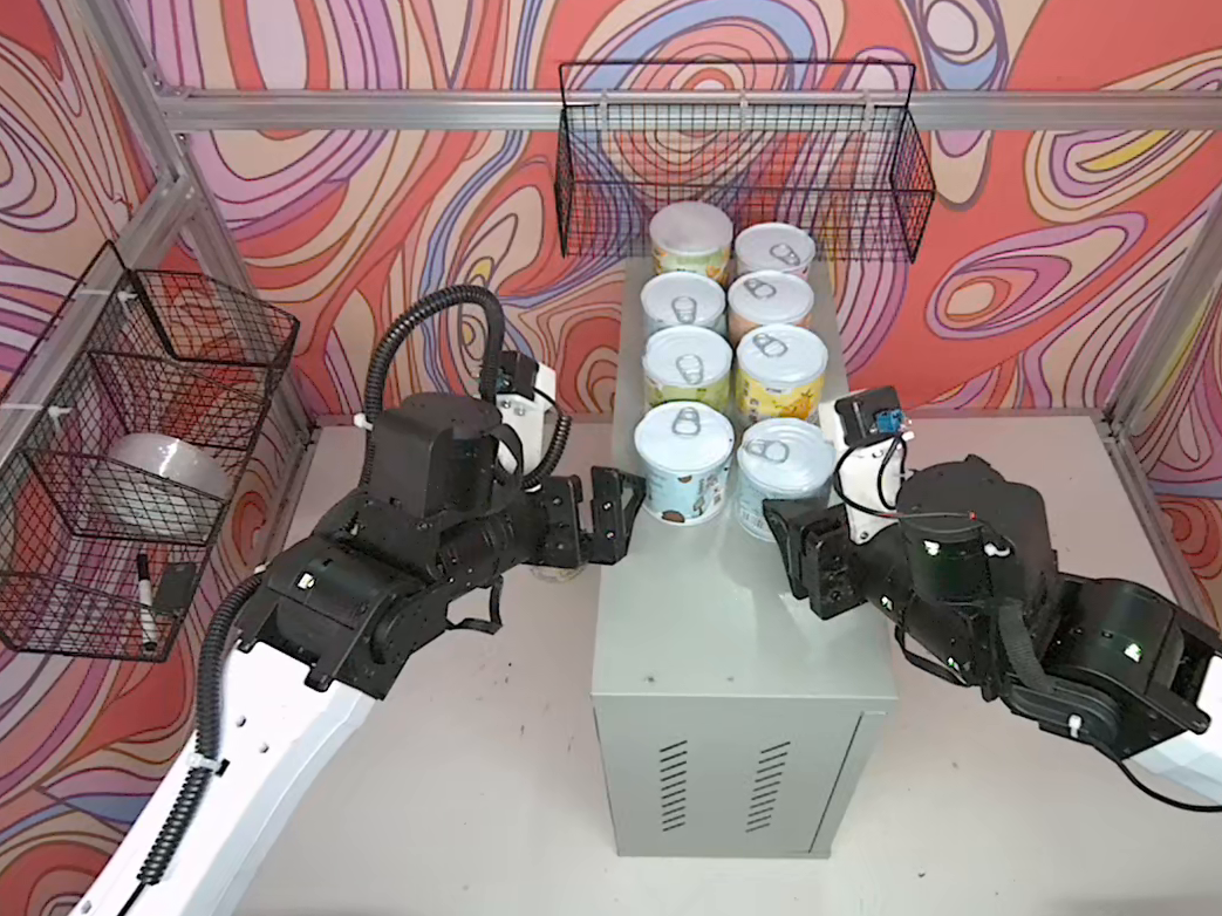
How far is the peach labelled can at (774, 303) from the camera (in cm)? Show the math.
Real size: about 7.9 cm
Edge pixels: (729, 303), (818, 303)
Apparent size = 818 - 729 = 89 px
Focal length: about 860 px
Depth = focal length * real size / apparent size = 860 * 7.9 / 89 = 76.3 cm
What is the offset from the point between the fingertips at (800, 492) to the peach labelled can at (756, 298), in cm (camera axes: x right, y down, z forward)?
-2.2, -17.4, 12.0
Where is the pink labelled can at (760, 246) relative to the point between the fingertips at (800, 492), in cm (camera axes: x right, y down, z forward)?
-1.3, -23.4, 16.9
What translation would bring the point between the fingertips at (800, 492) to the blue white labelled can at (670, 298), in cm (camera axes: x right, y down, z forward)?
-9.8, -17.3, 11.8
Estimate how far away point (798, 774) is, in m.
0.69
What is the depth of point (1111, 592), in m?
0.47
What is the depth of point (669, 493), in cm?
64.8
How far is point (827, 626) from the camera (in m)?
0.61
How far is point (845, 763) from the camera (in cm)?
66.6
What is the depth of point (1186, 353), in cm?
114.7
